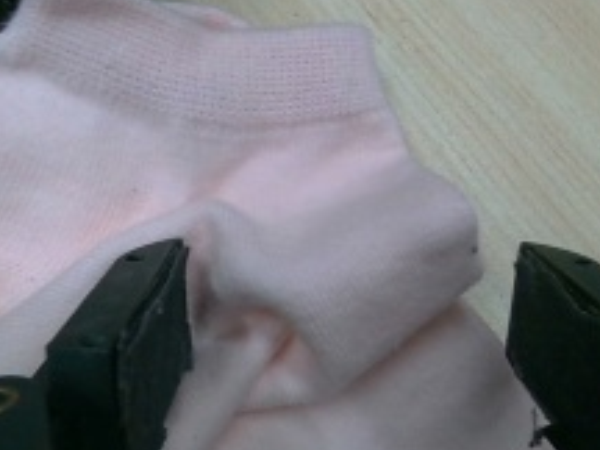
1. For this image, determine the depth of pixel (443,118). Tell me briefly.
Roughly 12.9 centimeters from the viewpoint.
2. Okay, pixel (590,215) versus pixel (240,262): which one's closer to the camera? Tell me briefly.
Going with pixel (240,262).
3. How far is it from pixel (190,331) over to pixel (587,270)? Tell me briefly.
About 5.7 centimeters, straight-line.
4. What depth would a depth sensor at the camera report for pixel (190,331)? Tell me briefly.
Looks like 9.2 centimeters.
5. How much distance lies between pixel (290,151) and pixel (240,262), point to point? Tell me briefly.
Straight line: 3.0 centimeters.
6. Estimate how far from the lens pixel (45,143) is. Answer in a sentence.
I'd say 10.1 centimeters.
